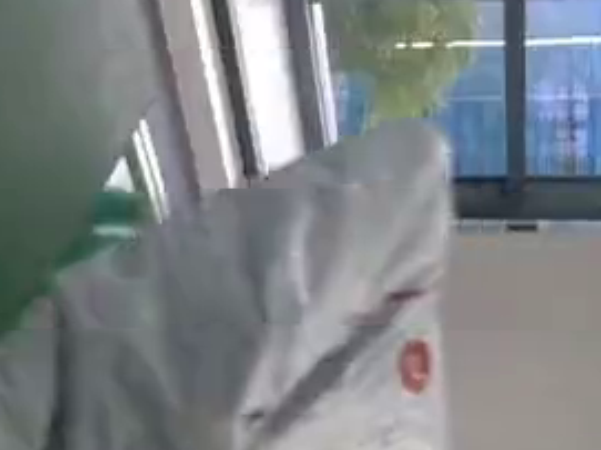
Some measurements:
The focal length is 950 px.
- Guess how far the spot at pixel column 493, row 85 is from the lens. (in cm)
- Approximately 287 cm.
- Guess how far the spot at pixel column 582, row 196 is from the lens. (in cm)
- Looks like 292 cm.
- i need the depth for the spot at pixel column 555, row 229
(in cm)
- The spot at pixel column 555, row 229 sits about 287 cm away.
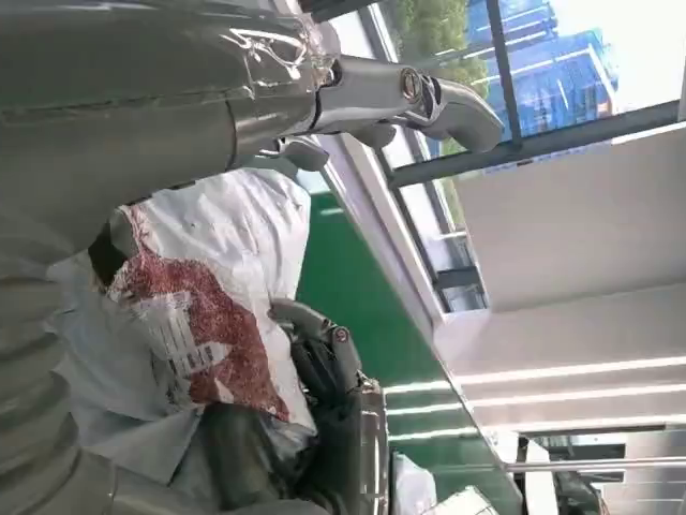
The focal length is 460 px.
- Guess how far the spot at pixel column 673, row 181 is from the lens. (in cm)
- Approximately 248 cm.
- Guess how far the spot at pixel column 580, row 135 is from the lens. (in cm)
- Looks like 256 cm.
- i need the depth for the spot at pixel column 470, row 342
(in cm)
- The spot at pixel column 470, row 342 sits about 342 cm away.
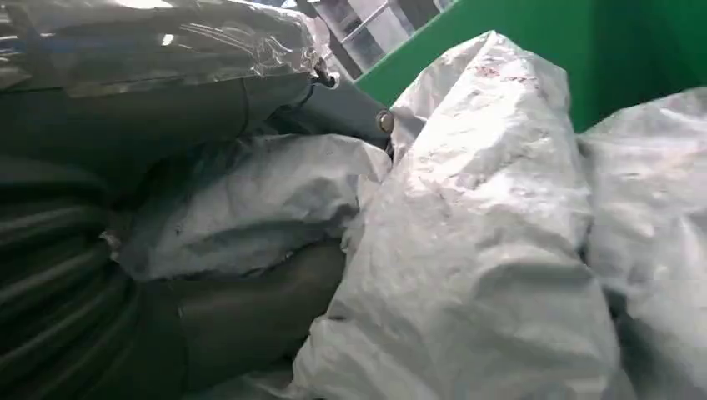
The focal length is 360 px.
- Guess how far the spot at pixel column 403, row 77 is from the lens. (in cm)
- Approximately 27 cm.
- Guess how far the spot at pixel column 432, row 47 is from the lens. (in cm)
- Looks like 26 cm.
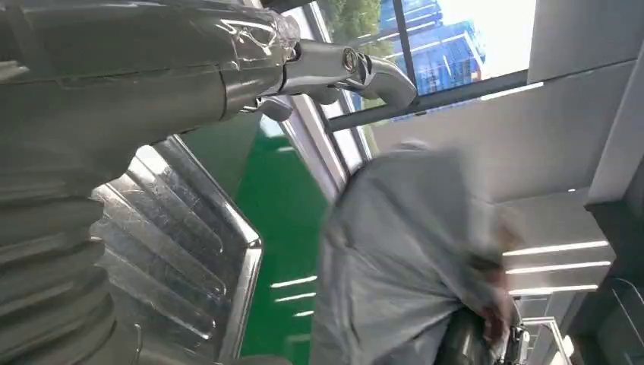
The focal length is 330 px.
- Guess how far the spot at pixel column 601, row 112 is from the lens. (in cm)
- Approximately 249 cm.
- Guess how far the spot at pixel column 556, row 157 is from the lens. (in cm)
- Looks like 279 cm.
